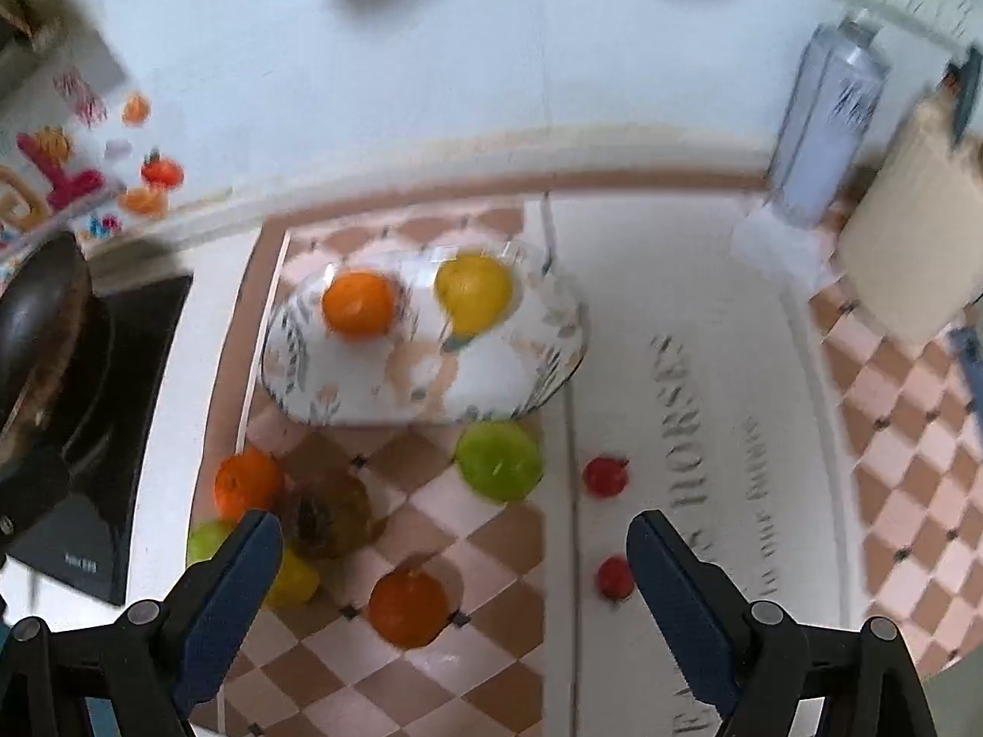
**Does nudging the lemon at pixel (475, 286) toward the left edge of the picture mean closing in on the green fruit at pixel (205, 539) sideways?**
Yes

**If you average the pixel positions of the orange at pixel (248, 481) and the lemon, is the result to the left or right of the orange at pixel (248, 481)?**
Right

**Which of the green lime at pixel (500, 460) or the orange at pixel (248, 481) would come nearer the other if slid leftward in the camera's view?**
The green lime

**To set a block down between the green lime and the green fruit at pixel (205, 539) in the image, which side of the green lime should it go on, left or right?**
Left

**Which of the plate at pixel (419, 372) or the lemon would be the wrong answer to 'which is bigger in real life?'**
The lemon

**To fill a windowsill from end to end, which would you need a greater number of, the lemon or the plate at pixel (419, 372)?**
The lemon

